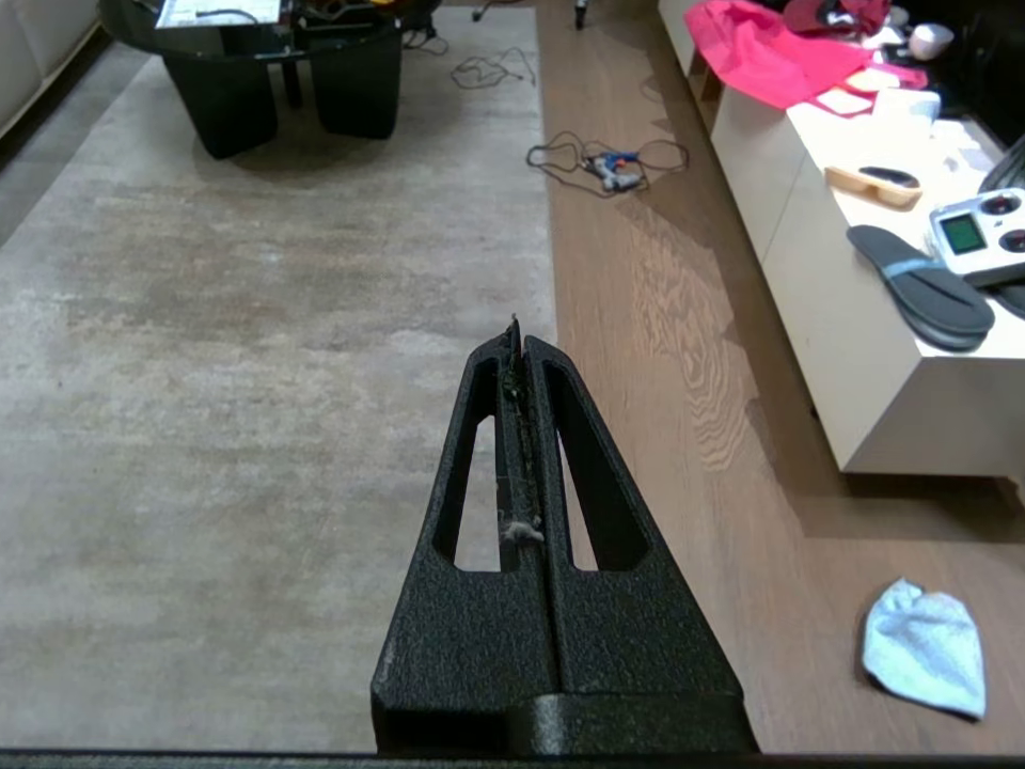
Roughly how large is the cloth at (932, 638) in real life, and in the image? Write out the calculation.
Physical size: about 18.4 cm
Edges: (912, 702), (948, 593)
Apparent size = sqrt((948 - 912)^2 + (702 - 593)^2) = 115 px
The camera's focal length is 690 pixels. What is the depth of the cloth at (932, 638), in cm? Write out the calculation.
Distance from the camera = focal length * physical size / apparent size = 690 * 18.4 / 115 = 110.4 cm
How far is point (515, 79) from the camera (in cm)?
238.4
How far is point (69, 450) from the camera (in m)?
1.365
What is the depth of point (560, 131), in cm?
216.2
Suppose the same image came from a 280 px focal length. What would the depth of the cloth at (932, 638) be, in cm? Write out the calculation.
Distance from the camera = focal length * physical size / apparent size = 280 * 18.4 / 115 = 44.8 cm
